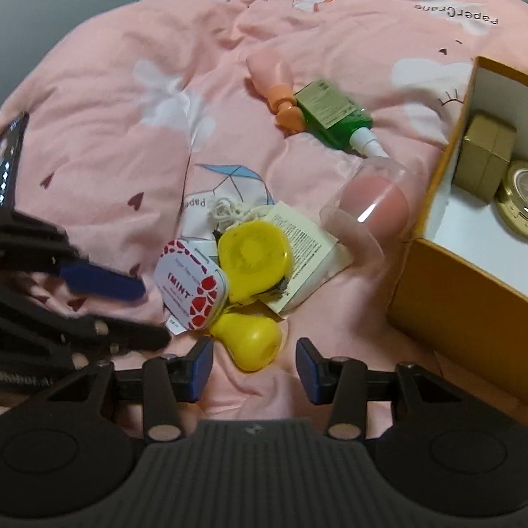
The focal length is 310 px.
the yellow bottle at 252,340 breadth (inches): 1.4
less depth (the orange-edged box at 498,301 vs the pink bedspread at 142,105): orange-edged box
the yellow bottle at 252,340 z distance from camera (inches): 7.7
